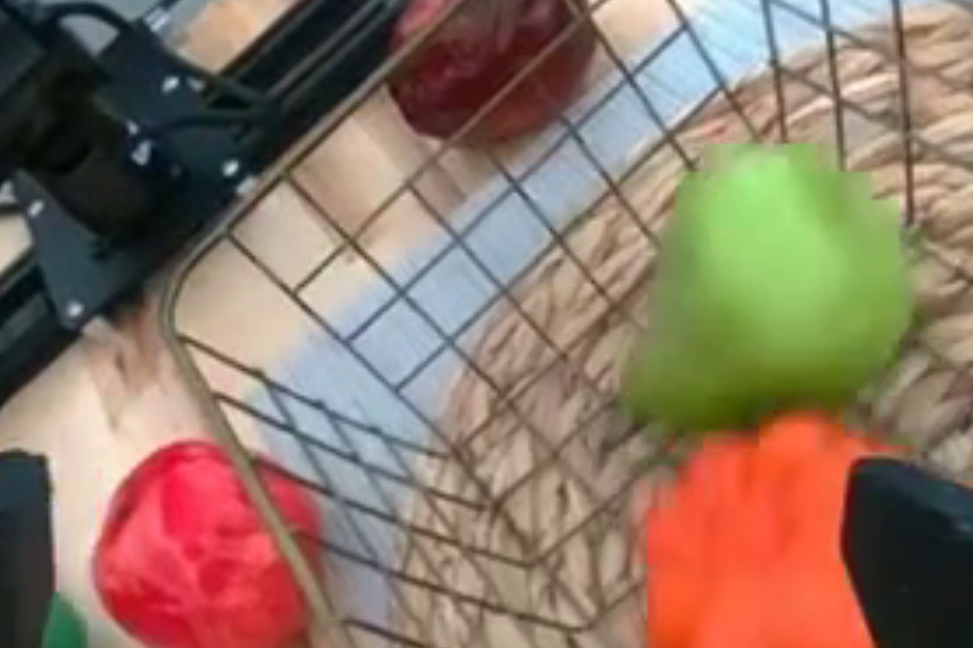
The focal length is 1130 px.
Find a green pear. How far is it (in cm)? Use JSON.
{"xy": [782, 285], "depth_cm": 30.5}
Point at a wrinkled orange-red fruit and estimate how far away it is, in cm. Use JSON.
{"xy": [761, 642], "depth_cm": 25.0}
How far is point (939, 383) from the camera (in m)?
0.327
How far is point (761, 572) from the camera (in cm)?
25.8
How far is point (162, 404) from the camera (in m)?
0.536
